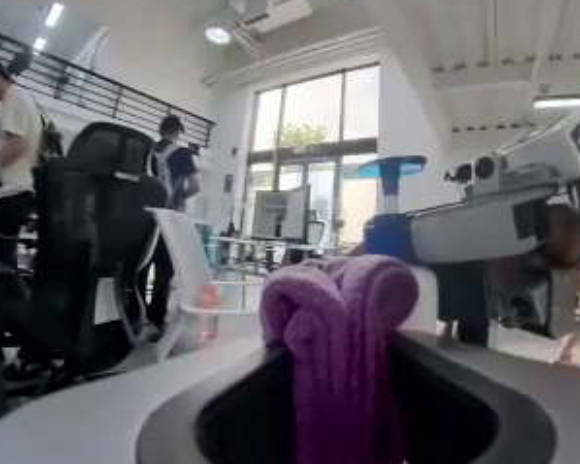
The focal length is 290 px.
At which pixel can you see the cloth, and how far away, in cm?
(338, 377), 8.6 cm

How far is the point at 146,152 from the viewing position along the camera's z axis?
100.1 cm

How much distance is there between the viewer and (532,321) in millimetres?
157

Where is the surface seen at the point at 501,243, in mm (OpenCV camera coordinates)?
(105, 9, 125)

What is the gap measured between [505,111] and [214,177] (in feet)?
19.377

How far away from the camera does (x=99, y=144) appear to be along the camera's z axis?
85.3 cm

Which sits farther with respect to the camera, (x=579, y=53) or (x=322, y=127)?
(x=322, y=127)

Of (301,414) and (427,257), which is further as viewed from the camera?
(427,257)

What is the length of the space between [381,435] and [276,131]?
6540 millimetres

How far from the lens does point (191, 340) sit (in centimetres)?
100.8

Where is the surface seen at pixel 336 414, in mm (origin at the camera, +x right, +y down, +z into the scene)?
(13, 58, 86)

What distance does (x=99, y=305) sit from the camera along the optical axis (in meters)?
0.934

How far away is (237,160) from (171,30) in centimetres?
315.9

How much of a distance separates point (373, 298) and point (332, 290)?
0.042 ft

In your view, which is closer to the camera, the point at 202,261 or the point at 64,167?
the point at 64,167

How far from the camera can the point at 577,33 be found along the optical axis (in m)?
1.407

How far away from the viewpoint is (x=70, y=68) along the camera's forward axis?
420.3 centimetres

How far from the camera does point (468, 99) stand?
2827 mm
